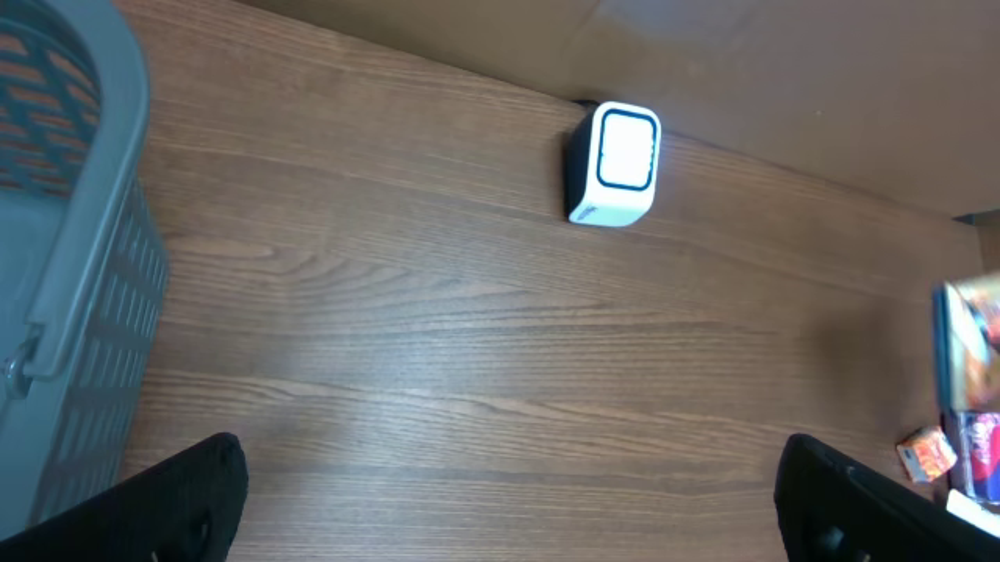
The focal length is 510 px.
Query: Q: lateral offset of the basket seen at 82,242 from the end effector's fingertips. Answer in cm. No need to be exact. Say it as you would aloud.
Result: Left by sixteen centimetres.
